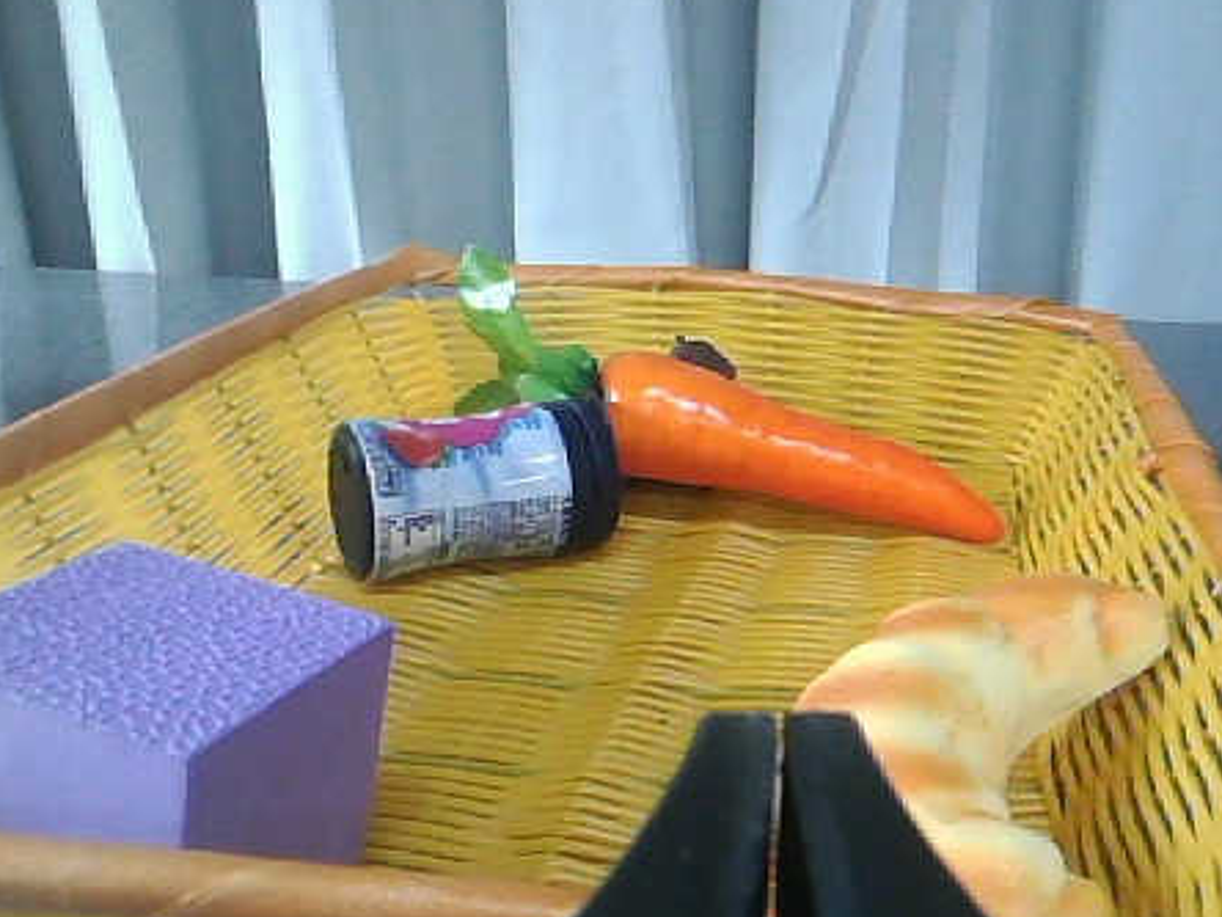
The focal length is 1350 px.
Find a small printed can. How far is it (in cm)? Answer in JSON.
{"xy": [518, 483], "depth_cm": 40.1}
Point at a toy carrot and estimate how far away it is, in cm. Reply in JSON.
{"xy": [689, 428], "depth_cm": 43.0}
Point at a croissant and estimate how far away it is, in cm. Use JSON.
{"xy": [959, 678], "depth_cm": 26.8}
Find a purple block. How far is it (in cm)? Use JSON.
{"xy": [138, 692], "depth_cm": 22.5}
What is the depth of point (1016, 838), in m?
0.227
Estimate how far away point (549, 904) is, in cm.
17.3
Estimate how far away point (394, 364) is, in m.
0.493
